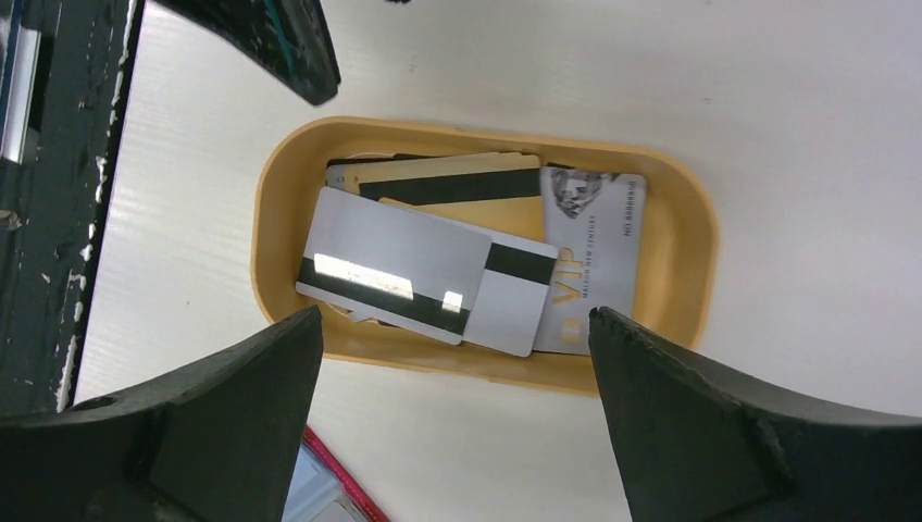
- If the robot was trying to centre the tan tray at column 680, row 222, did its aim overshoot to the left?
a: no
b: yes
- b
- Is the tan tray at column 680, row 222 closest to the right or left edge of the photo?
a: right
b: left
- a
